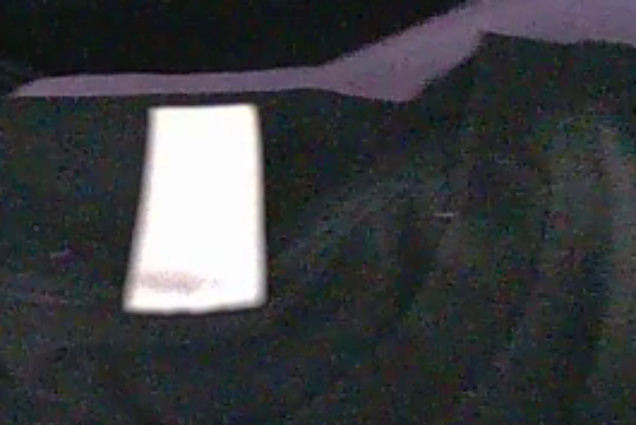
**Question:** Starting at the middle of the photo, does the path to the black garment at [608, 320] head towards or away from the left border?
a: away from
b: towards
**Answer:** a

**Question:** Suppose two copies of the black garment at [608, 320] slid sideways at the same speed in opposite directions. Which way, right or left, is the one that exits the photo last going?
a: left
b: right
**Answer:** a

